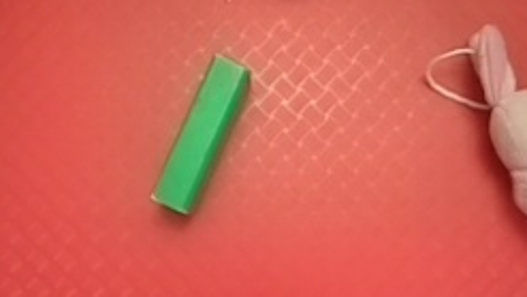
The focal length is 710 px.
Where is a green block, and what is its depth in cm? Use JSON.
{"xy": [201, 133], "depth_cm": 25.9}
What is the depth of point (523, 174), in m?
0.26
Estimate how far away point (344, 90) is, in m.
0.29
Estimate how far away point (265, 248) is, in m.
0.28
